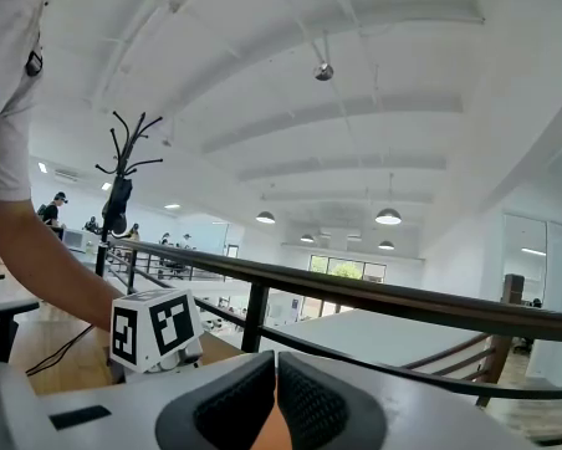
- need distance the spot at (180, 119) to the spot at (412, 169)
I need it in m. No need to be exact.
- distance from the spot at (180, 119) to the spot at (412, 169) is roughly 6.2 m
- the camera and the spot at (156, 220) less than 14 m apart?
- Yes
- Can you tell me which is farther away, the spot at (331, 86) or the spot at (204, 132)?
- Of the spot at (331, 86) and the spot at (204, 132), the more remote from the camera is the spot at (204, 132).
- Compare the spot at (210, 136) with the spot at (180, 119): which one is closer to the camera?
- From the camera's viewpoint, the closer of the spot at (210, 136) and the spot at (180, 119) is the spot at (180, 119).
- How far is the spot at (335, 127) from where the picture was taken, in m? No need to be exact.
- The z-distance from the camera to the spot at (335, 127) is 4.2 m.
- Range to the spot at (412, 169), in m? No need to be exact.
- Seen from the camera, the spot at (412, 169) lies at a depth of 4.6 m.
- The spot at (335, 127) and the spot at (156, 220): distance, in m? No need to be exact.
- Taking depth into account, the spot at (335, 127) and the spot at (156, 220) are 6.7 m apart.
